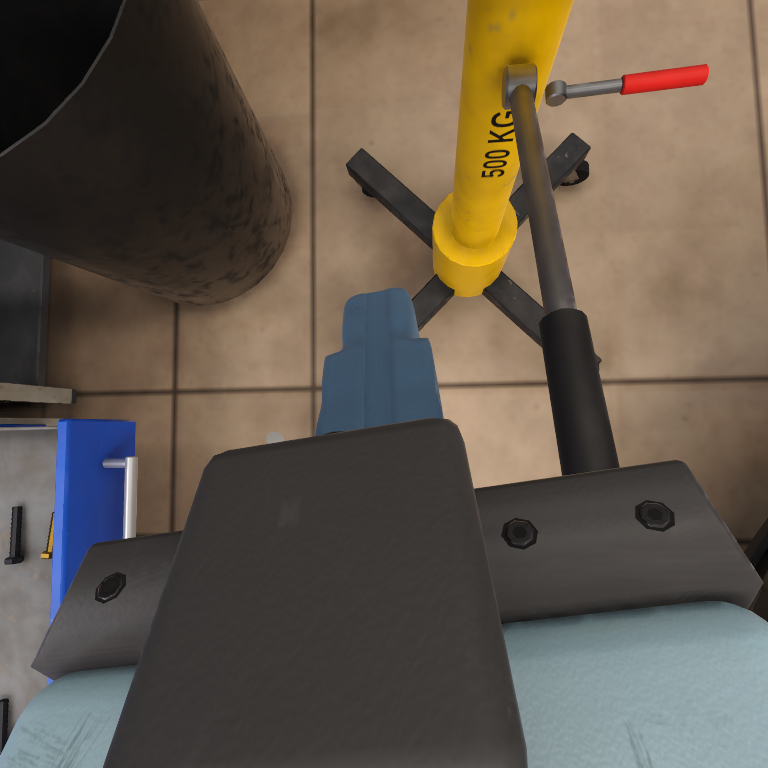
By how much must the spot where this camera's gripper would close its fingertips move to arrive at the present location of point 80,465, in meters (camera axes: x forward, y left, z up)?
(0.398, 0.345, -0.111)

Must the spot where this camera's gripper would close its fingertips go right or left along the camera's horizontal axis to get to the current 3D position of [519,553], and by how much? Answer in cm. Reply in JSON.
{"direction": "right", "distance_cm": 1.8}

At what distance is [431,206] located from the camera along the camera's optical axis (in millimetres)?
1127

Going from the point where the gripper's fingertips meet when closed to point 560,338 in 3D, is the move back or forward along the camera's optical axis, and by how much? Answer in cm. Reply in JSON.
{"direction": "forward", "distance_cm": 9.9}

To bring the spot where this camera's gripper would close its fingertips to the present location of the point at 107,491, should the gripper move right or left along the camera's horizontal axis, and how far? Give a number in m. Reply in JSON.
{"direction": "left", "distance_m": 0.340}

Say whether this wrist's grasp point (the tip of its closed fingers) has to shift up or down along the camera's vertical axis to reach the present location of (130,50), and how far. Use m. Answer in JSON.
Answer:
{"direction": "up", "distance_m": 0.340}

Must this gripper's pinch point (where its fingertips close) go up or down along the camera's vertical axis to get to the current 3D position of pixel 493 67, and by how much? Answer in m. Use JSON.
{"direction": "up", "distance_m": 0.242}

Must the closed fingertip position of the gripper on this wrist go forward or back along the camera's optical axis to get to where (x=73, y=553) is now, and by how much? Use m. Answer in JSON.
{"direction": "forward", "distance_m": 0.385}

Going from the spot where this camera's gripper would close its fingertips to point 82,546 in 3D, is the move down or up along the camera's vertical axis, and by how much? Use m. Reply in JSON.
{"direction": "down", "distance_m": 0.203}

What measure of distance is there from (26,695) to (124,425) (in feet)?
1.236

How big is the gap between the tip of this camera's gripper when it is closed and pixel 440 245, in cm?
69.6

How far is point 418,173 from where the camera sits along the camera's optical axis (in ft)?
3.728

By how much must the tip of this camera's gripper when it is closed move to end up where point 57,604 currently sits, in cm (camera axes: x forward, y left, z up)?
(36.7, 35.1, -25.5)

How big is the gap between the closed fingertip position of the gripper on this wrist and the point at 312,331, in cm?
99.5

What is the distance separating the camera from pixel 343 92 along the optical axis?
1.172 metres

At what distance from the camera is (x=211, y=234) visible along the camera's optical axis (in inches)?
33.87

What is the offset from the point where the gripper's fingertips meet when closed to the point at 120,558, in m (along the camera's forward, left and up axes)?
(-0.080, 0.042, -0.046)

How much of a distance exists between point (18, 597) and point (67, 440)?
0.933ft

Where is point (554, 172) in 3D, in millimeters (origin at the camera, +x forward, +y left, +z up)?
(964, -337, 417)

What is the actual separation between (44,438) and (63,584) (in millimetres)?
230
